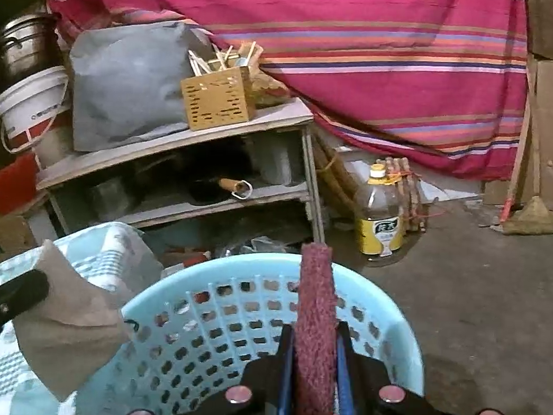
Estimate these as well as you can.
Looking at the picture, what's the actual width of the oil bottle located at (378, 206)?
14.6 cm
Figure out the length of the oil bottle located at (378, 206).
32.7 cm
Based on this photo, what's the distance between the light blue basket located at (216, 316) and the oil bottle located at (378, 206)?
79.5 cm
